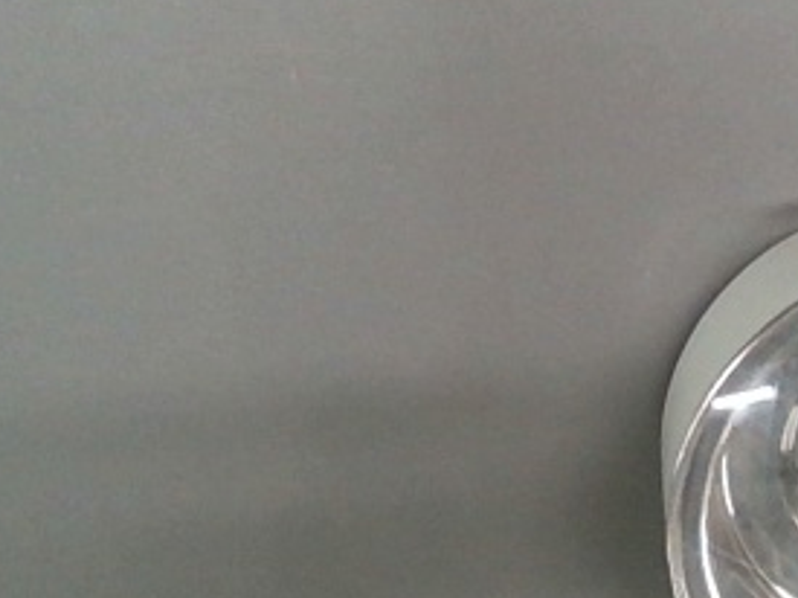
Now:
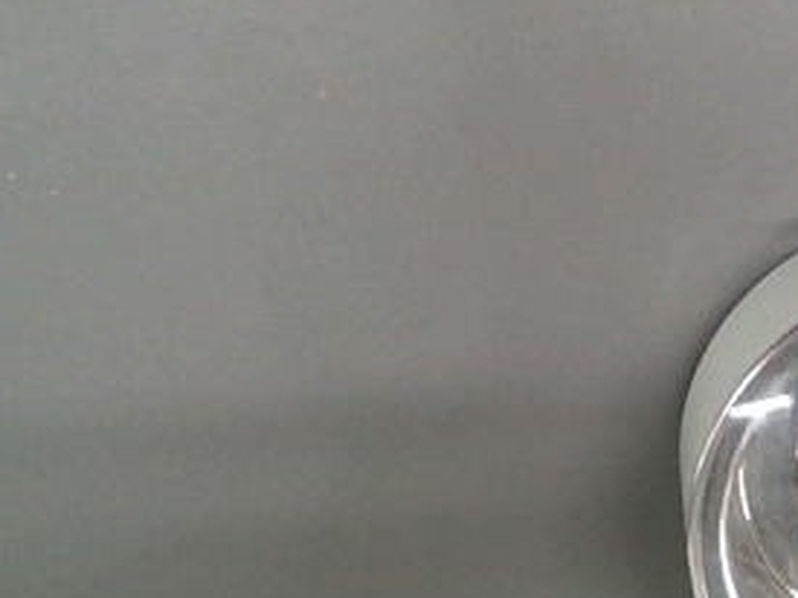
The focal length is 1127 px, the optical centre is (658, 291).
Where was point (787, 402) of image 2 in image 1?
[771, 393]
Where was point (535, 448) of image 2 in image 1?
[513, 441]
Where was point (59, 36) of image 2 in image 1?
[20, 15]
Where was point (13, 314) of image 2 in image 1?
out of view
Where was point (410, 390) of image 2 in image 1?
[385, 381]
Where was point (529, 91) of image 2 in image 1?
[506, 73]
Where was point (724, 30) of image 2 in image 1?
[707, 10]
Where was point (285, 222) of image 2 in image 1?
[255, 207]
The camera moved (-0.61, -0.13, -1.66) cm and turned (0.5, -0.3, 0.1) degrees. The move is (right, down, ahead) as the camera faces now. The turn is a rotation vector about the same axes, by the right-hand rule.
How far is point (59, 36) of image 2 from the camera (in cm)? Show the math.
Match in image 1: (20, 15)
Lens distortion: small
With the camera's turn undone = (20, 15) rotated by (-0.5, 0.3, -0.1) degrees = (29, 27)
Shift in x = 29 - 59 = -30 px
Pixels from centre = 29 - 658 = -629 px
Depth = (focal length * move right - pixels from centre * move ahead) / shift = (1127 * (-0.61) - (-629) * (-1.66)) / (-30) = (-687.47 - 1044.14) / (-30) = -1731.61 / (-30) = 57.7 cm
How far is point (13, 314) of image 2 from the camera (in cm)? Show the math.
Match in image 1: out of view, so can't triangulate
Depth: about 59.9 cm
